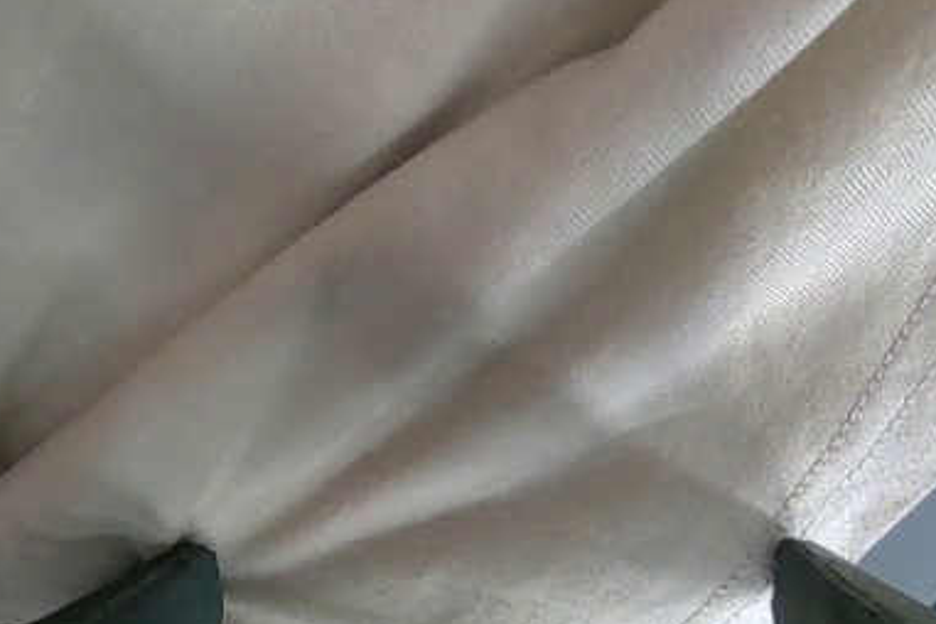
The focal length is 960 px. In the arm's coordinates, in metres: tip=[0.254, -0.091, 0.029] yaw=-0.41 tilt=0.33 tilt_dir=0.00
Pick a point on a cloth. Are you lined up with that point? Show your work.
Cloth: at (468, 239)
Going straight down, the gripper lands at: (488, 563)
Gap right in the image ≈ 0.001 m
Gap up in the image ≈ 0.054 m
Image right, in the arm's axes = (cos(yaw), sin(yaw)) = (cos(-0.41), sin(-0.41)) = (0.917, -0.399)
Image up, in the arm's axes = (-sin(yaw), cos(yaw)) = (0.399, 0.917)
Move = gap right × image right + gap up × image up = 0.001 × (0.917, -0.399) + 0.054 × (0.399, 0.917) = (0.022, 0.049) m
New position = tip + move = (0.254, -0.091) + (0.022, 0.049) = (0.276, -0.042) m
Distance to move = √(0.022² + 0.049²) = 0.054 m
Lined up (within 0.02 m)? 0.054 ≥ 0.02, so no
